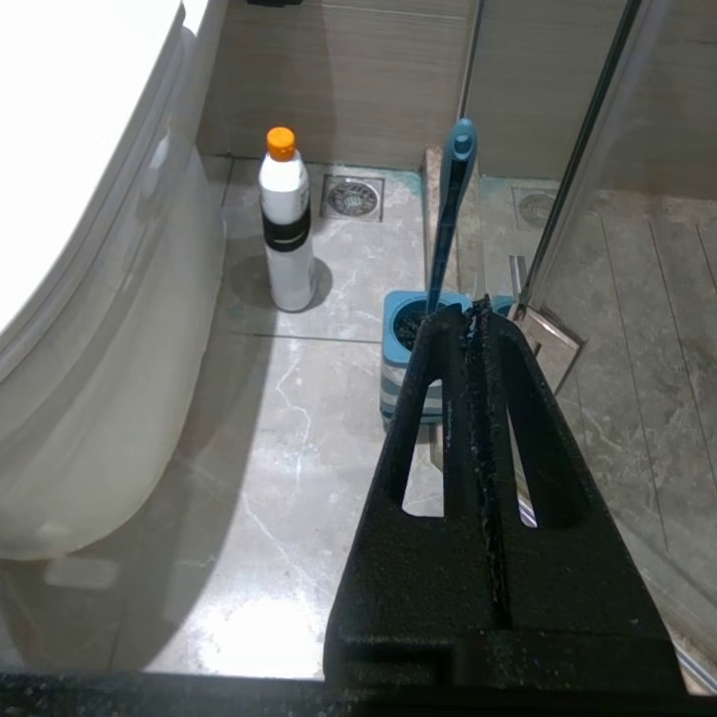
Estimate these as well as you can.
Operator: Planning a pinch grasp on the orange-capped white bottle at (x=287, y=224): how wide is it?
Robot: I'd estimate 5.9 centimeters.
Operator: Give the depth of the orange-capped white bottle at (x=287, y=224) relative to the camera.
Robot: The depth is 77.9 centimeters.
